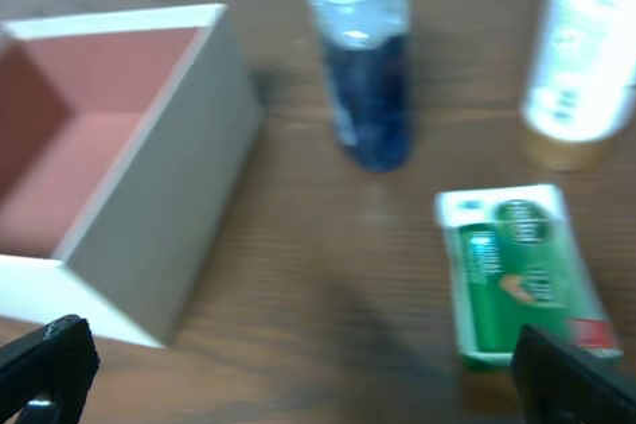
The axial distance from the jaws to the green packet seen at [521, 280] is 7.8 cm.
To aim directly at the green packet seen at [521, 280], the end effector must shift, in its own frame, down.
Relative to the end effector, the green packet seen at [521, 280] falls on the right.
